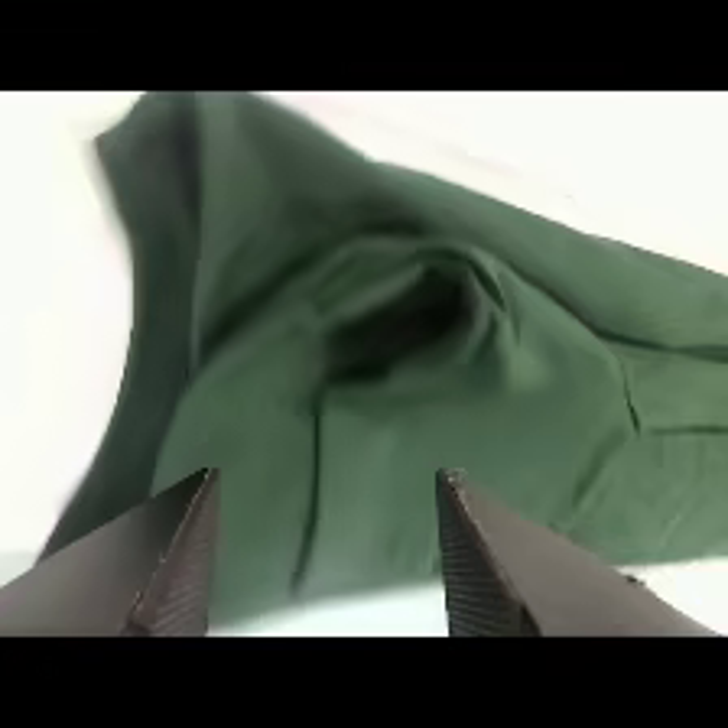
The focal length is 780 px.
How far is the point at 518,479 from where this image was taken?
38.2 cm

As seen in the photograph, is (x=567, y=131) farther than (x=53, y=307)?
Yes

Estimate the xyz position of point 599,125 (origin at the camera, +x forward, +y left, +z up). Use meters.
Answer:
(0.350, -0.117, 0.113)

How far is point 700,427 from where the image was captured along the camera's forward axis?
450 millimetres

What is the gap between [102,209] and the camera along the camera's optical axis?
9.58 inches

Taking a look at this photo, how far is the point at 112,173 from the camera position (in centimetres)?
24.2

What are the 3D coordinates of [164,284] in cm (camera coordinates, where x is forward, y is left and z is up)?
(26.1, 5.9, 3.1)

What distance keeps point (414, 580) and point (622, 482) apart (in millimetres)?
140

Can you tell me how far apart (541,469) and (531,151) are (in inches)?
6.09

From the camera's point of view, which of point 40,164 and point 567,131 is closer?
point 40,164

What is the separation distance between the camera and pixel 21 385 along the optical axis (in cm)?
24.5

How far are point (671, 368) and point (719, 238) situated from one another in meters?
0.07

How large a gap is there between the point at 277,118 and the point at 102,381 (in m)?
0.11

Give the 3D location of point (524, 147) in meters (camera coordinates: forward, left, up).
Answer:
(0.325, -0.077, 0.096)

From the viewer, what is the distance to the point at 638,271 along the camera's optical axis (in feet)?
1.26

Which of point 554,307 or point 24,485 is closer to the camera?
point 24,485

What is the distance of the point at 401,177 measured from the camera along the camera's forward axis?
29.8 centimetres

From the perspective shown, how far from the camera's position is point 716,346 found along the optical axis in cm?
43.9

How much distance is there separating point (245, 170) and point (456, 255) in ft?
0.32

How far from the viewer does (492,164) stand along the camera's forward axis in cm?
31.8

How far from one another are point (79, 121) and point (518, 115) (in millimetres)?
175
